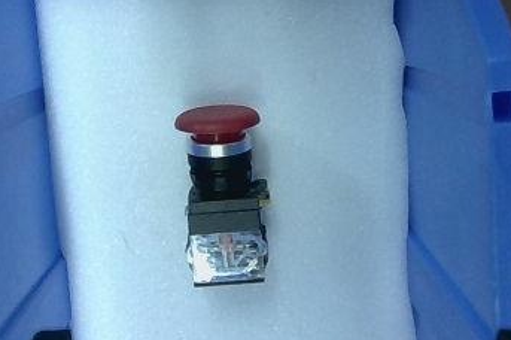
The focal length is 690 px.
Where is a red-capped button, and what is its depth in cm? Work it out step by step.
Position in the image: (213, 123)
Opposite edges: (175, 124), (256, 124)
Apparent size = 256 − 175 = 81 px
Real size ≈ 3.6 cm
Depth = focal length × real size ÷ apparent size = 690 × 3.6 ÷ 81 = 30.7 cm
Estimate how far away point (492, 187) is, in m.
0.22
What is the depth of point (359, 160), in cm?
33.3
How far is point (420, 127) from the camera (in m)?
0.30
